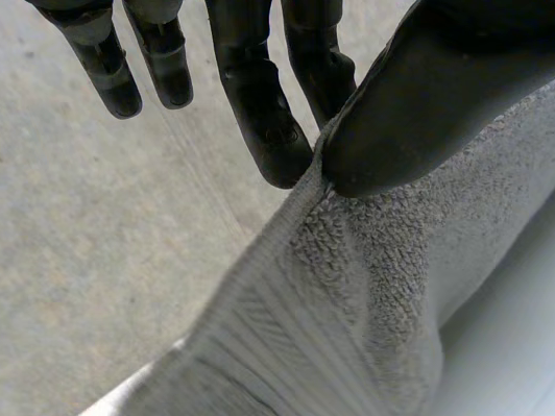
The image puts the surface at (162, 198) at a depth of 689 mm.
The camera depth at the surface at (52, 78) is 629 mm.
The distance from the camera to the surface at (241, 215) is 749 mm.
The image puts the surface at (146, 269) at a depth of 673 mm.
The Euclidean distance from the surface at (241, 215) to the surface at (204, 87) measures 235 mm.
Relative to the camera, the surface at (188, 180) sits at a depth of 710 mm.
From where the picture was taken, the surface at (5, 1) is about 610 mm away.
